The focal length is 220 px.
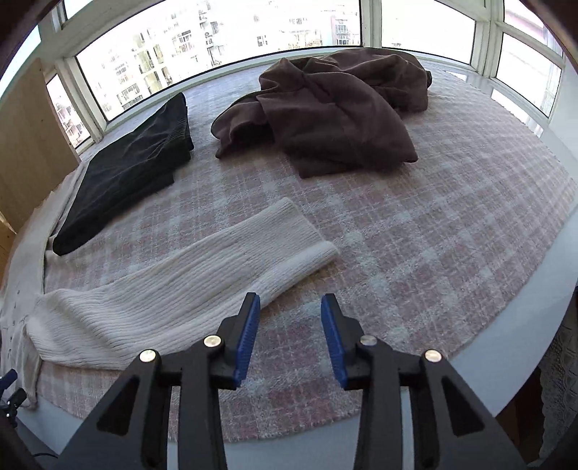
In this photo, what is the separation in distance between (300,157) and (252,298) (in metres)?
0.140

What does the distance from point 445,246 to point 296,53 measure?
0.640 m

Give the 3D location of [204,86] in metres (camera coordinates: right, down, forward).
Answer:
(-0.214, -0.382, 0.425)

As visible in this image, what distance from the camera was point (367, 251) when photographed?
149 millimetres

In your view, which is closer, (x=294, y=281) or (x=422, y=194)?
(x=294, y=281)

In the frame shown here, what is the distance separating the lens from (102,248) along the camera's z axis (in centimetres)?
19.0

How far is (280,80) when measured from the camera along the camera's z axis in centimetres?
21.1

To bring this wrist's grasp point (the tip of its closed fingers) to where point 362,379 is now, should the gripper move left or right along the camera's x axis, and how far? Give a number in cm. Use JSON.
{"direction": "right", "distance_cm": 2.4}

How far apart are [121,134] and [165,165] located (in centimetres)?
34.4

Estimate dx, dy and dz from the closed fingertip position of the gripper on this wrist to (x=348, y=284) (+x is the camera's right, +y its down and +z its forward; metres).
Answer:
(0.037, -0.007, 0.012)

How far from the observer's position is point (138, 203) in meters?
0.216

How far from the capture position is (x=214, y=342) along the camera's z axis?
76 millimetres

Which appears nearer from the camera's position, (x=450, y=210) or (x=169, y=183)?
(x=450, y=210)

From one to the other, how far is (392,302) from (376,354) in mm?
70

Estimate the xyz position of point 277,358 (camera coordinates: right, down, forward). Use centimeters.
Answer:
(-0.7, 7.2, 12.1)

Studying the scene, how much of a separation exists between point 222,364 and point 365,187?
0.555ft

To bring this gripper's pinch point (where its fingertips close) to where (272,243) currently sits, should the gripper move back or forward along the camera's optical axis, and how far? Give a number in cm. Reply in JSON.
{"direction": "forward", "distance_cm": 3.4}

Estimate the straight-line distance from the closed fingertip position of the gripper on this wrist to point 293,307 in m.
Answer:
0.010

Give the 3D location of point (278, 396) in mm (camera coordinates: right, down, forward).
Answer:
(-7, 95, 109)

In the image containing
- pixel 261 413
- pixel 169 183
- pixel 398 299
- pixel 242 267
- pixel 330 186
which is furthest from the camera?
pixel 169 183

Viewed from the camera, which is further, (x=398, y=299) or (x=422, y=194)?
(x=422, y=194)

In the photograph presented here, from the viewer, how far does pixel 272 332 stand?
0.130 metres

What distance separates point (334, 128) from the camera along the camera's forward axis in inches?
7.04

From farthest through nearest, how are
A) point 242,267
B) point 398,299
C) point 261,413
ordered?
point 242,267 → point 398,299 → point 261,413

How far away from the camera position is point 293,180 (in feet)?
0.634

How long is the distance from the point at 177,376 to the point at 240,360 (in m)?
0.025

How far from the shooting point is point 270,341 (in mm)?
128
